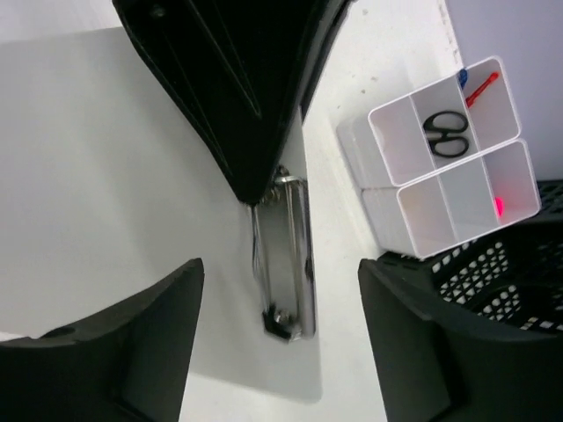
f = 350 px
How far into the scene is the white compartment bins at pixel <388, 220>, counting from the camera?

43.6 cm

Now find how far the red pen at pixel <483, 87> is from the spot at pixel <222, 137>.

37.8 cm

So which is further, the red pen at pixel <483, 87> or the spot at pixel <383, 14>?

the spot at pixel <383, 14>

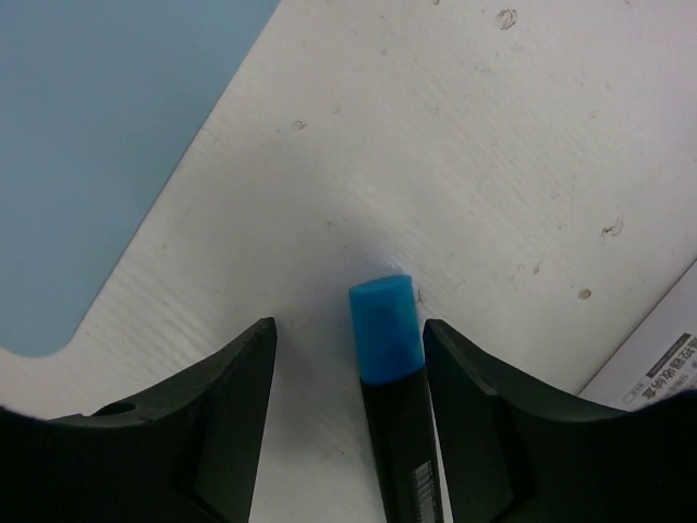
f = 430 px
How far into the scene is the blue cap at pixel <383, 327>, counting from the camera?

14.3 cm

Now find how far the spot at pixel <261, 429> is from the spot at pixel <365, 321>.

4.6 cm

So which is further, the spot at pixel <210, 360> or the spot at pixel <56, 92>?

the spot at pixel <56, 92>

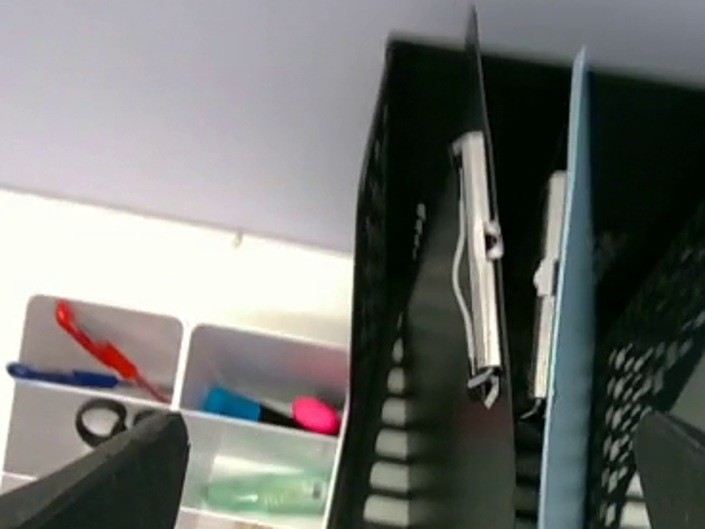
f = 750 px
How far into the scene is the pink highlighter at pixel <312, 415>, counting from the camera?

43.1 cm

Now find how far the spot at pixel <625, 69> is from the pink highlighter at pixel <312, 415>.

24.7 cm

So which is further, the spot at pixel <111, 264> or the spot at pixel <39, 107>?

the spot at pixel <111, 264>

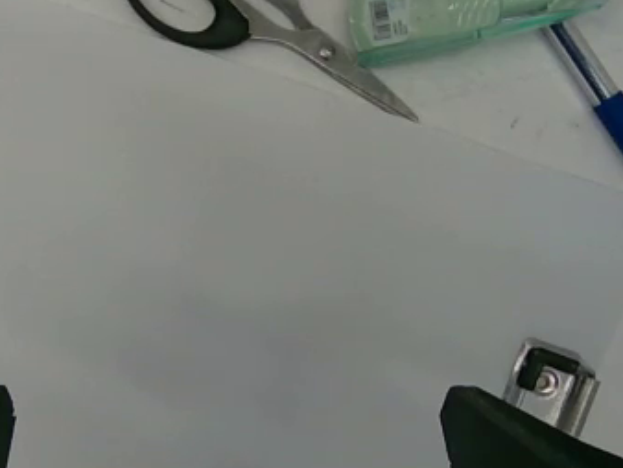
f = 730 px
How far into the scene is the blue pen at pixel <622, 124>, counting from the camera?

26.5 cm

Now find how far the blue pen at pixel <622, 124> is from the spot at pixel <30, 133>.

20.7 cm

